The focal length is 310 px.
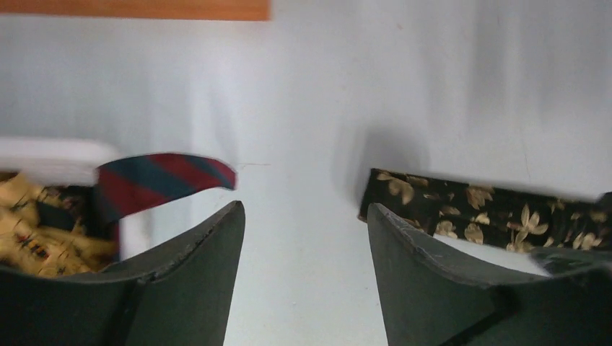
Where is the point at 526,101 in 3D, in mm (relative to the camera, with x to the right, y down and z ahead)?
(227, -75, 320)

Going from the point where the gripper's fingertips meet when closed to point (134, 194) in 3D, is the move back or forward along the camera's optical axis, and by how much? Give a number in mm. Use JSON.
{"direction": "forward", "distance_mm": 48}

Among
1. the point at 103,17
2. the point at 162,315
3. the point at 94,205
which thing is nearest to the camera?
the point at 162,315

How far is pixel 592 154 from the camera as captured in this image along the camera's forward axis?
322mm

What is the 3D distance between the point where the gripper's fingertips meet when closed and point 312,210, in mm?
161

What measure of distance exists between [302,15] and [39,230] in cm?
29.4

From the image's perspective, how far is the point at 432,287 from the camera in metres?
0.08

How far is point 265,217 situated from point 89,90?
21.3 cm

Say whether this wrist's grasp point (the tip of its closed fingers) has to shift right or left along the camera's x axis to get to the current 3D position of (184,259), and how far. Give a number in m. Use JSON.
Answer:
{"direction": "left", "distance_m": 0.031}

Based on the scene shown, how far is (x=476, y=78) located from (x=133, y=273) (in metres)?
0.35

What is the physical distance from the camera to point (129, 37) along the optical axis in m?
0.30

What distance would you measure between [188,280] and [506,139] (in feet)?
1.11

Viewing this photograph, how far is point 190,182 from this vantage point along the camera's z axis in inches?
8.90

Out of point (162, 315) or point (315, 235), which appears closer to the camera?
point (162, 315)

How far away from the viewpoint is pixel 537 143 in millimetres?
320

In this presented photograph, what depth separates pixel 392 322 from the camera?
0.12m

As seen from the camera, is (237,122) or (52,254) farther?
(237,122)

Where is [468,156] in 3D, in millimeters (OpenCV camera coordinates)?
(165, -17, 317)

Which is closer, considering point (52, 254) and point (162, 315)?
point (162, 315)

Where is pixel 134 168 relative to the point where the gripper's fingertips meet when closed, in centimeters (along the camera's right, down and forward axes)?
(-10.9, -2.1, 4.8)

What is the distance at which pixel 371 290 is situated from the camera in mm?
311

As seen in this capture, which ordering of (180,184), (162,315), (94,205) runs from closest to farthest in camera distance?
(162,315)
(180,184)
(94,205)

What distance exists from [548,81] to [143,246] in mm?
404

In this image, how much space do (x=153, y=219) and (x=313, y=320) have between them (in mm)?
187

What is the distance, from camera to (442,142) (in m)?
0.32

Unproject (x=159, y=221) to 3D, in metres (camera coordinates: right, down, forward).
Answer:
(-0.145, 0.047, 0.302)

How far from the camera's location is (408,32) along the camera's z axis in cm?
31.6
